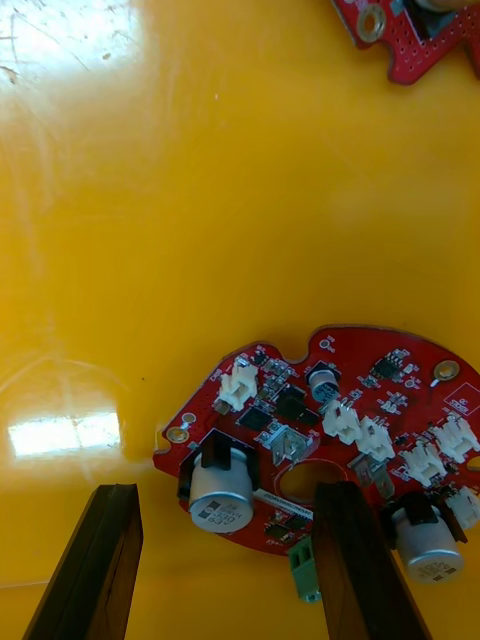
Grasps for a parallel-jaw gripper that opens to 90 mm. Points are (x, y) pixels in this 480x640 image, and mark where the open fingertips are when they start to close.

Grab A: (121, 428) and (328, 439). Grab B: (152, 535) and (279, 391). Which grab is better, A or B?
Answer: B

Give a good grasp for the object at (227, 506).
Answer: [[138, 475], [300, 479]]

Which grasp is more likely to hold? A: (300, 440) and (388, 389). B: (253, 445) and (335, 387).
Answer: A

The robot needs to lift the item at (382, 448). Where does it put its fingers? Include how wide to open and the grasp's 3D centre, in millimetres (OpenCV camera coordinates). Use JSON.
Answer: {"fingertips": [[290, 447], [401, 381]], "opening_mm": 33, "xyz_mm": [28, 26, 98]}

